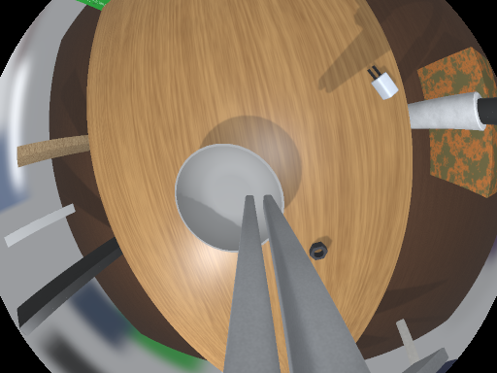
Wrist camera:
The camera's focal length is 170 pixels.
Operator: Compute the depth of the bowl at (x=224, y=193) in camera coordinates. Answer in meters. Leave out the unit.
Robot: 0.248
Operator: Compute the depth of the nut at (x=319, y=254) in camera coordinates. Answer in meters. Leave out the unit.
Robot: 0.242
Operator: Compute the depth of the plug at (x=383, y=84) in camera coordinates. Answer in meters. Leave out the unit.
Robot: 0.142
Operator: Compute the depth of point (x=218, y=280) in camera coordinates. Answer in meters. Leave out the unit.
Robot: 0.308
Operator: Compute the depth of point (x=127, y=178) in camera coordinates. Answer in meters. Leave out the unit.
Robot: 0.290
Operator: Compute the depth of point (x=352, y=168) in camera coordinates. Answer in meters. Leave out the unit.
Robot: 0.205
